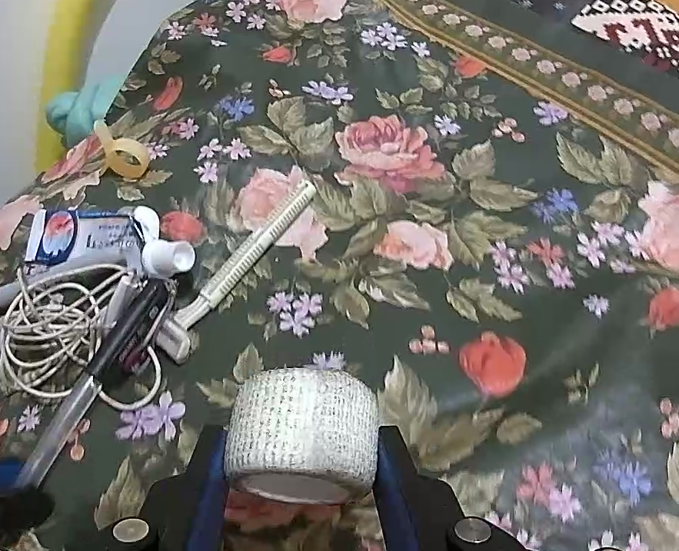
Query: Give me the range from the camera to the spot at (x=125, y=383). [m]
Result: The camera is 0.178 m from the spot at (x=125, y=383).
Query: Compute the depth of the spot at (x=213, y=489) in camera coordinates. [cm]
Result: Roughly 8.9 cm.
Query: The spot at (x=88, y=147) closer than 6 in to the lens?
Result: no
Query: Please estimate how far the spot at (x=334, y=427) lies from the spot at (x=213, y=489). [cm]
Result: I get 2.9 cm.
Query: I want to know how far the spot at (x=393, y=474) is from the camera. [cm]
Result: Roughly 9.4 cm.
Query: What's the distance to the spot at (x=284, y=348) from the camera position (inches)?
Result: 7.1 in or so.
